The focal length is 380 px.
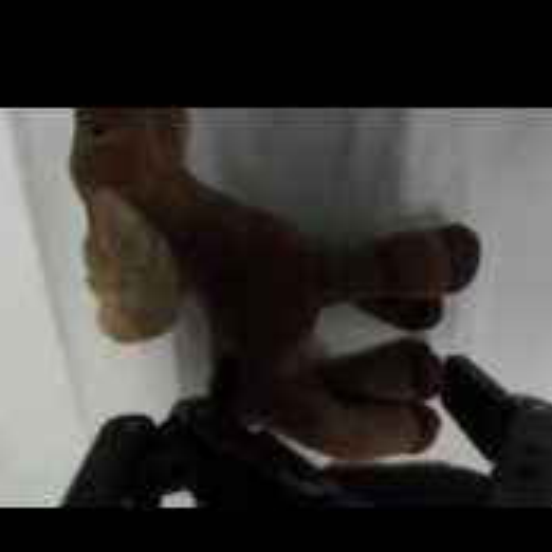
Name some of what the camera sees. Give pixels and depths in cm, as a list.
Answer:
- deer (268,287): 16.0 cm

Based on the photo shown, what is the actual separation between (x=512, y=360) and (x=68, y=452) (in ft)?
0.919

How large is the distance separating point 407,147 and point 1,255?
0.701 feet

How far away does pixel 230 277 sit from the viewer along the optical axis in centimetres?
15.9

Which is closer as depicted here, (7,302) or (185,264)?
(185,264)

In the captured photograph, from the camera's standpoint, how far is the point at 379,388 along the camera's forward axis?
0.196 m

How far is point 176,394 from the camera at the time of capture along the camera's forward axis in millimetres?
225

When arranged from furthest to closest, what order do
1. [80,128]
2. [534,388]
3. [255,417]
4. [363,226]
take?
[534,388], [363,226], [255,417], [80,128]

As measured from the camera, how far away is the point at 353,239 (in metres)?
0.205

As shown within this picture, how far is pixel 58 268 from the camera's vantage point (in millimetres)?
204

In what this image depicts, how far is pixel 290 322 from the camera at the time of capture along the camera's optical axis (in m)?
0.164

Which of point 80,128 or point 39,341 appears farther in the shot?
point 39,341

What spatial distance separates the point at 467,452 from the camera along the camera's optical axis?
0.243 meters

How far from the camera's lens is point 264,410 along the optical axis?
176 millimetres

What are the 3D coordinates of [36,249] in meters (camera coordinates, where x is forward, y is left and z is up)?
(0.201, 0.124, 0.014)

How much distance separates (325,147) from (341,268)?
0.220 feet

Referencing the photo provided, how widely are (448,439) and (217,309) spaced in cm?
18.1

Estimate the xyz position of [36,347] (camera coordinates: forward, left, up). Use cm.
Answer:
(21.5, 13.6, -4.1)
